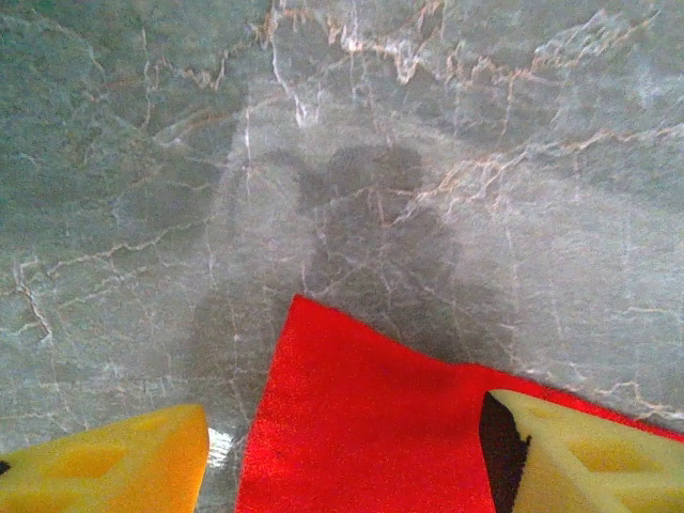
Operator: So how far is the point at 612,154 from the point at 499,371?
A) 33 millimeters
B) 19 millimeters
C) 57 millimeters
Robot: C) 57 millimeters
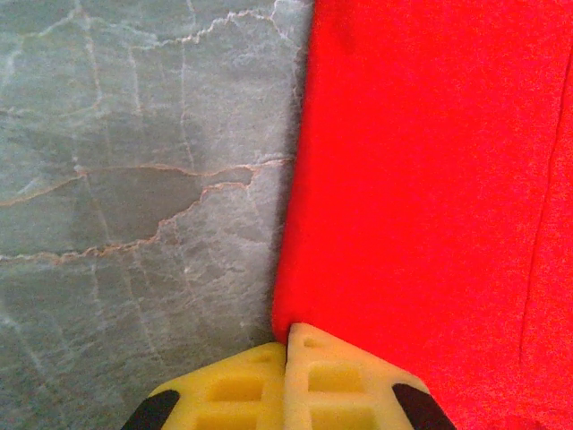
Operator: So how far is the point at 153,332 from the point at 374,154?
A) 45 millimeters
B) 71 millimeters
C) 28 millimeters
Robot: B) 71 millimeters
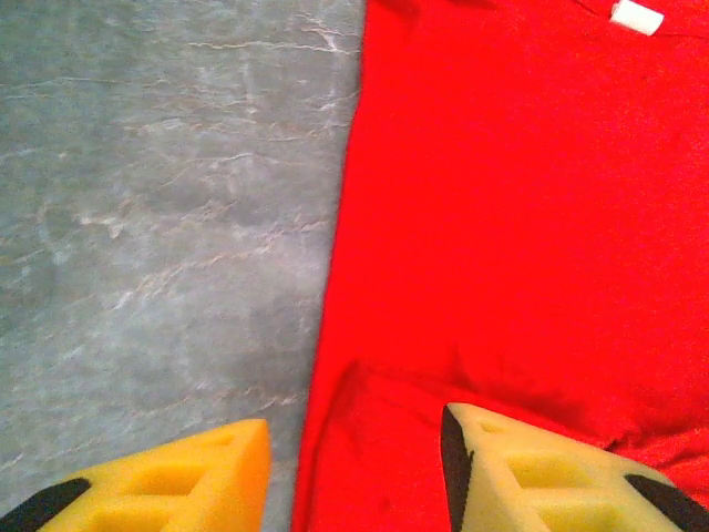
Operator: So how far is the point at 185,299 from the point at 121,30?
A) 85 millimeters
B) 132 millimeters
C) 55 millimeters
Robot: B) 132 millimeters
